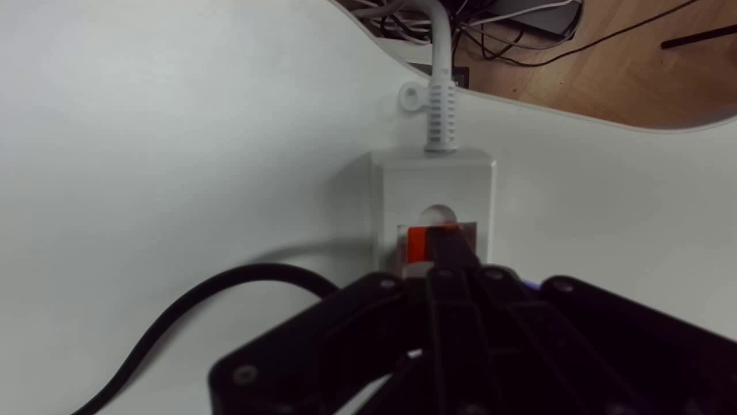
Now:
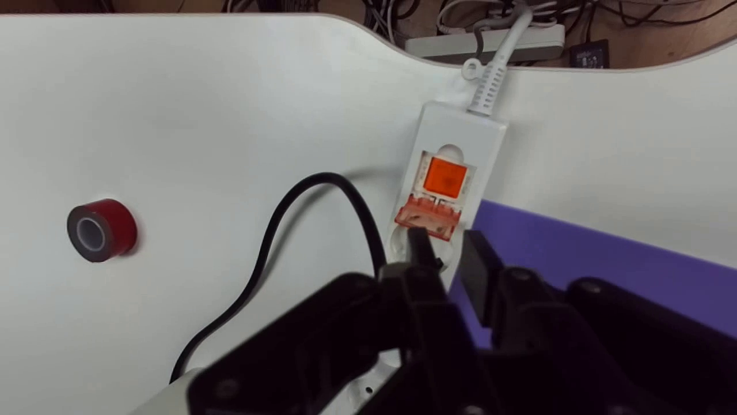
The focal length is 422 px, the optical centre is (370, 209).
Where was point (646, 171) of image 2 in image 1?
[638, 241]
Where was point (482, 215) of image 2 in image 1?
hidden
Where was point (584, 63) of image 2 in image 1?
hidden
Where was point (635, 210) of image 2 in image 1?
[621, 281]
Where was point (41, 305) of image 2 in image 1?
out of view
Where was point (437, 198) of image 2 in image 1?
hidden
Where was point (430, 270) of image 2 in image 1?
on the gripper
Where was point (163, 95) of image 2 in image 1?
out of view
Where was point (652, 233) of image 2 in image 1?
hidden
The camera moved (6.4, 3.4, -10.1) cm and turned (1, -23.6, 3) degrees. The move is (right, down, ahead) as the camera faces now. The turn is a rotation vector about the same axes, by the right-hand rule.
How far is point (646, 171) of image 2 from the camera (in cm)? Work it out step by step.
Match in image 1: (638, 241)
Lens distortion: small
With the camera's turn undone = (638, 241) rotated by (-1, 23.6, -3) degrees = (1000, 239)
Shift in x = 1000 − 646 = 354 px
Pixels from centre = 1000 − 370 = 630 px
Depth = (focal length × move right − pixels from centre × move ahead) / shift = (422 × 6.4 − 630 × (-10.1)) / 354 = (2700.8 − (-6363)) / 354 = 9063.8 / 354 = 25.6 cm
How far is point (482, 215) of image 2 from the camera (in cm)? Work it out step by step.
Match in image 1: hidden, so can't triangulate
Depth ≈ 29.1 cm
